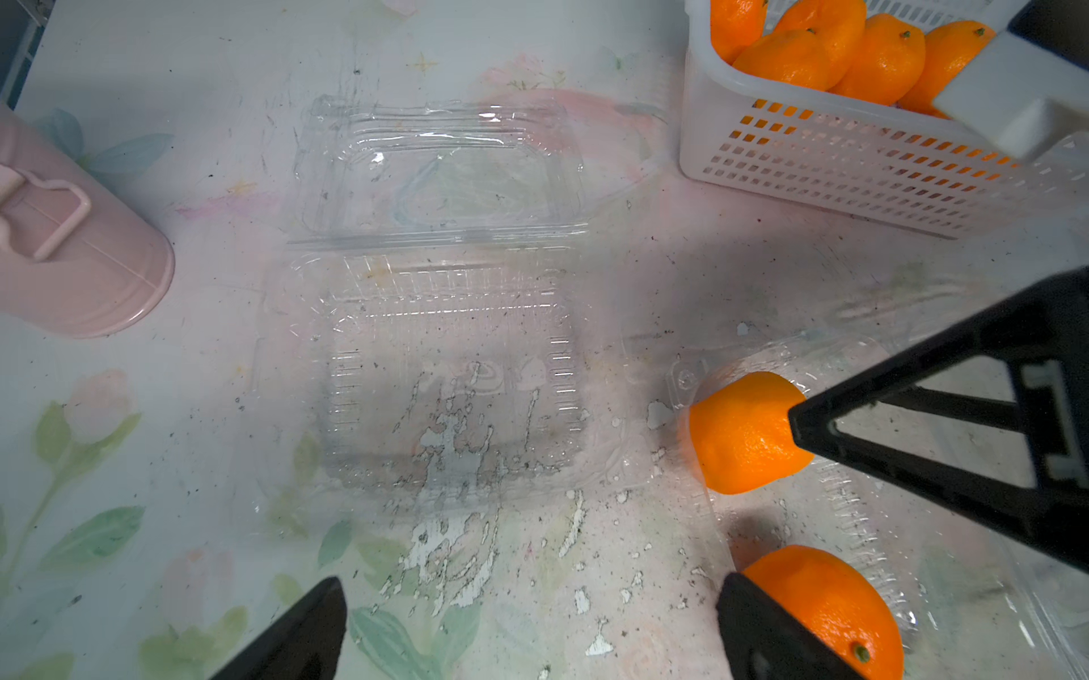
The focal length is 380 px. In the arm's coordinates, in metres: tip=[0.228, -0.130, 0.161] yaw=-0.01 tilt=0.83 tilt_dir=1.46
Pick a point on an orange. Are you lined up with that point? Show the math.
Orange: at (739, 428)
Where the gripper would land if lowered vertically: (505, 540)
Error right in the picture ~ 0.122 m
Error up in the picture ~ 0.054 m
Picture right, in the arm's axes = (cos(yaw), sin(yaw)) = (cos(-0.01), sin(-0.01)) = (1.000, -0.010)
Picture up, in the arm's axes = (-sin(yaw), cos(yaw)) = (0.010, 1.000)
Move = error right * picture right + error up * picture up = 0.122 * (1.000, -0.010) + 0.054 * (0.010, 1.000) = (0.123, 0.053) m
Goal = tip + move = (0.228, -0.130) + (0.123, 0.053) = (0.351, -0.077) m
Distance to move = sqrt(0.123**2 + 0.053**2) = 0.134 m
Lined up (within 0.02 m)? 0.134 >= 0.02, so no
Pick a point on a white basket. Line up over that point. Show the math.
White basket: at (886, 164)
Where the gripper would land if lowered vertically: (505, 540)
Error right in the picture ~ 0.273 m
Error up in the picture ~ 0.240 m
Picture right, in the arm's axes = (cos(yaw), sin(yaw)) = (cos(-0.01), sin(-0.01)) = (1.000, -0.010)
Picture up, in the arm's axes = (-sin(yaw), cos(yaw)) = (0.010, 1.000)
Move = error right * picture right + error up * picture up = 0.273 * (1.000, -0.010) + 0.240 * (0.010, 1.000) = (0.275, 0.237) m
Goal = tip + move = (0.228, -0.130) + (0.275, 0.237) = (0.503, 0.107) m
Distance to move = sqrt(0.275**2 + 0.237**2) = 0.363 m
Lined up before the move (within 0.02 m)? 0.363 >= 0.02, so no
